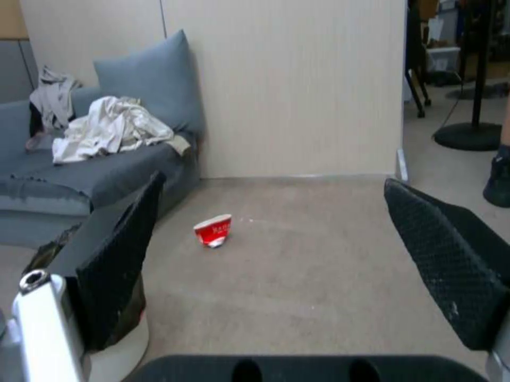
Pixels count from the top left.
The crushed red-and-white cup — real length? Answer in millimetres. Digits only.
136
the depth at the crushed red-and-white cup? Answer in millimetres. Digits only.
1068
